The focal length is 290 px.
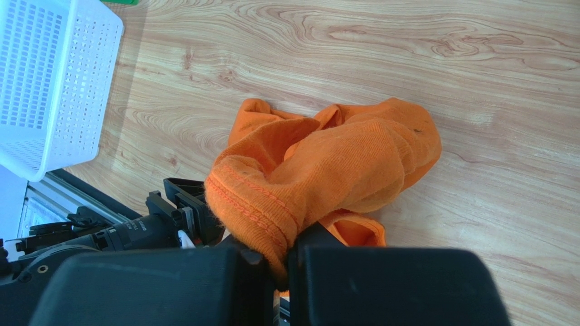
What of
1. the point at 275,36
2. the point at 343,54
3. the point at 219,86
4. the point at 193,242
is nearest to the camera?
the point at 193,242

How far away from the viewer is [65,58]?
1.451ft

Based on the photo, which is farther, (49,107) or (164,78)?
(49,107)

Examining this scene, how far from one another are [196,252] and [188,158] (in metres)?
0.47

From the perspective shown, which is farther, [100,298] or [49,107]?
[49,107]

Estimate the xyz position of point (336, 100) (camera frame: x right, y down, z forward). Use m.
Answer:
(0.064, -0.079, 0.373)

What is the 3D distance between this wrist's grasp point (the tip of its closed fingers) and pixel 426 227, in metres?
0.24

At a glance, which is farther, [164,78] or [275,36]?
[164,78]

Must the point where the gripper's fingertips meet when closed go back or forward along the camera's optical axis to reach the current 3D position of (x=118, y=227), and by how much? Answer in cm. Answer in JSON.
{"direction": "forward", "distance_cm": 10.6}

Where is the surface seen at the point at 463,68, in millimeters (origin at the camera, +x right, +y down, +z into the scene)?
(192, -102, 314)

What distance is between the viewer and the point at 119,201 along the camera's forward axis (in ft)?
1.79

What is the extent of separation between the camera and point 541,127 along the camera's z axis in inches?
11.21

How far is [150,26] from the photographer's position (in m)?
0.52

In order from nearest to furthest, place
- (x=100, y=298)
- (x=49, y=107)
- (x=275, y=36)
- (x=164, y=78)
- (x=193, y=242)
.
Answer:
(x=100, y=298) → (x=193, y=242) → (x=275, y=36) → (x=164, y=78) → (x=49, y=107)

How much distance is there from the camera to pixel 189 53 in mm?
478

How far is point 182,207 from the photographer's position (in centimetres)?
27.2

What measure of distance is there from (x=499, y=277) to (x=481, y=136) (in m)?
0.15

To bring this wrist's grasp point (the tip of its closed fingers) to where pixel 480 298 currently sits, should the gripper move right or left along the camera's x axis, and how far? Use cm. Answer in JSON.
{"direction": "right", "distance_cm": 2.1}

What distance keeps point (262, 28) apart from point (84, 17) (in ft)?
0.96

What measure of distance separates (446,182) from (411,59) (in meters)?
0.15

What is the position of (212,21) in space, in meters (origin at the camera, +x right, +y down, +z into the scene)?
(-0.116, -0.221, 0.458)

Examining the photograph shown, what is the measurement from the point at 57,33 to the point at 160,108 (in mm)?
343

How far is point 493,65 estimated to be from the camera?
0.30 metres

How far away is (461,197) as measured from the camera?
313mm

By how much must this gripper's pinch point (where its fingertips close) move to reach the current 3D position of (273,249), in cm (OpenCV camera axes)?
(-0.3, 0.6, -7.2)

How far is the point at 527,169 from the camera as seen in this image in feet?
0.95

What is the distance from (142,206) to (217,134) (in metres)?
0.21
